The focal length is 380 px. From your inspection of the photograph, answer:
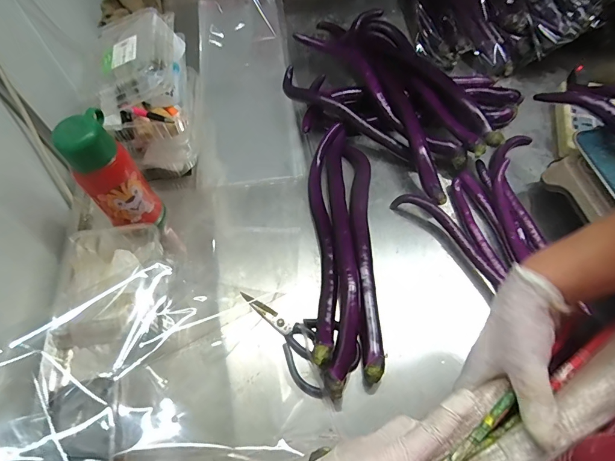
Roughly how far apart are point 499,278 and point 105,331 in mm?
547

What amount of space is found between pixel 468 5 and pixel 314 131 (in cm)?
44.5

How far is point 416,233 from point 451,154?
15.8 cm

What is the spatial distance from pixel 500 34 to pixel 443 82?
0.762ft

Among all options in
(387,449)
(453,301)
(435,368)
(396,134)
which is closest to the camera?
(387,449)

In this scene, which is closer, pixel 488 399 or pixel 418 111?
pixel 488 399

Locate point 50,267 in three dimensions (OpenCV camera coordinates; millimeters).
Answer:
(-386, 56, 567)

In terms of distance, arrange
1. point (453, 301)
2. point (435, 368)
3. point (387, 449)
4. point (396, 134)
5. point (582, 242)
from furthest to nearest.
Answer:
point (396, 134), point (453, 301), point (435, 368), point (582, 242), point (387, 449)

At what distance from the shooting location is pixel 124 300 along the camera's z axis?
0.507m

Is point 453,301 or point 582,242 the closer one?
point 582,242

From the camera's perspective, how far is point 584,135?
22.14 inches

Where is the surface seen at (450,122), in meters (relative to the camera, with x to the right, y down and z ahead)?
(0.253, -0.191, 0.665)

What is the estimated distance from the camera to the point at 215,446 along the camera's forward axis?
46.1 centimetres

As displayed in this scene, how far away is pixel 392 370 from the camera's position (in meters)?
0.519

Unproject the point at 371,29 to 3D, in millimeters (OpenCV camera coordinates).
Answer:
(136, -428, 801)

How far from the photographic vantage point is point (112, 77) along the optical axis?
0.637 meters

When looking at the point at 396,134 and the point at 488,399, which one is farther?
the point at 396,134

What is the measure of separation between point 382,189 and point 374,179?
2.5 cm

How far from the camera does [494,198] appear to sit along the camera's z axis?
61.0 cm

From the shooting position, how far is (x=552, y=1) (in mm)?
713

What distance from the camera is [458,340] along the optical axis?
1.784 feet

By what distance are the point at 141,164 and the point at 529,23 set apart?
784 mm

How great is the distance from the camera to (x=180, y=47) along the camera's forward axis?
618mm
